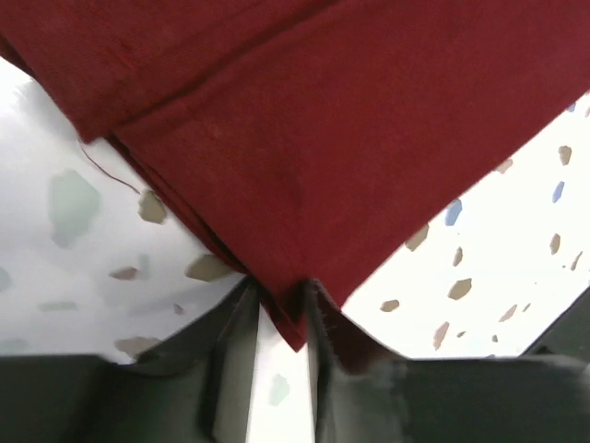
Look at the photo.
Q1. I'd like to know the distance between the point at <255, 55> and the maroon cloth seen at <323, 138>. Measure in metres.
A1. about 0.038 m

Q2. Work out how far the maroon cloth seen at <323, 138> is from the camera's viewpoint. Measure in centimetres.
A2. about 13.9 cm

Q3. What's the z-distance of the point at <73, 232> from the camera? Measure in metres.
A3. about 0.115 m

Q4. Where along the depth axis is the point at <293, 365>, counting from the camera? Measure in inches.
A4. about 7.2 in

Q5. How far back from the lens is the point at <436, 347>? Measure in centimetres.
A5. about 23.8 cm

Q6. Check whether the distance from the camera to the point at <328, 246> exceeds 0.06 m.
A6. yes

